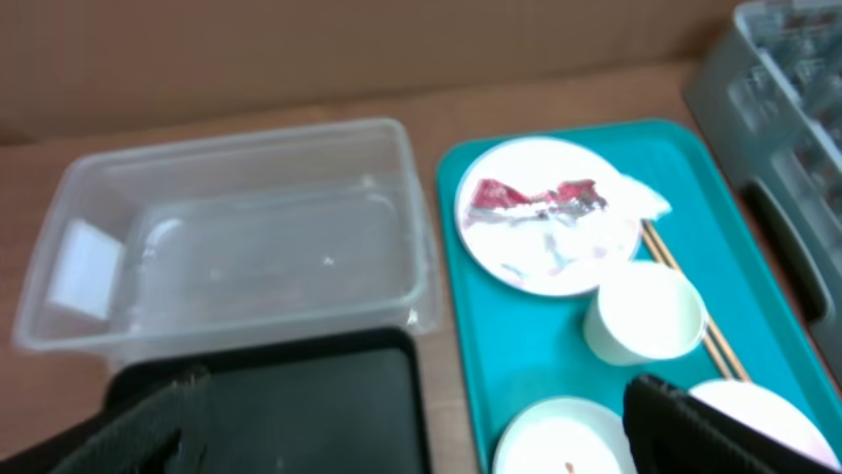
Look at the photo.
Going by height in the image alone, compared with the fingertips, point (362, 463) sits lower.
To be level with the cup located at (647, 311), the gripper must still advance 8.2 inches.
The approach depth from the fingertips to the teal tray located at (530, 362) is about 9.2 inches.
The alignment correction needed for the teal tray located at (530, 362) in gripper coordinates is 4.0 inches to the right and 8.1 inches down.
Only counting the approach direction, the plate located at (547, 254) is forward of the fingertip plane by 12.3 inches.
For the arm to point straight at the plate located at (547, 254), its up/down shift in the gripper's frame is 5.3 inches down.
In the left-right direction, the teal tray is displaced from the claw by 4.0 inches to the right.
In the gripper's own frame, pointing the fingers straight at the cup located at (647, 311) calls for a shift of 7.1 inches to the right and 5.1 inches down.
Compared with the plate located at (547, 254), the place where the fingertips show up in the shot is lower.
